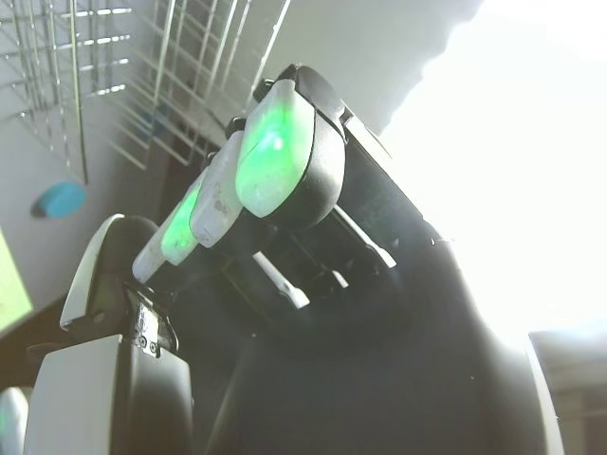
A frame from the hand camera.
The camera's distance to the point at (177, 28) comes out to 34.5 cm.
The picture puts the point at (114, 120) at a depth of 38.7 cm.
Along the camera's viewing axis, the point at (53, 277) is 56.6 cm out.
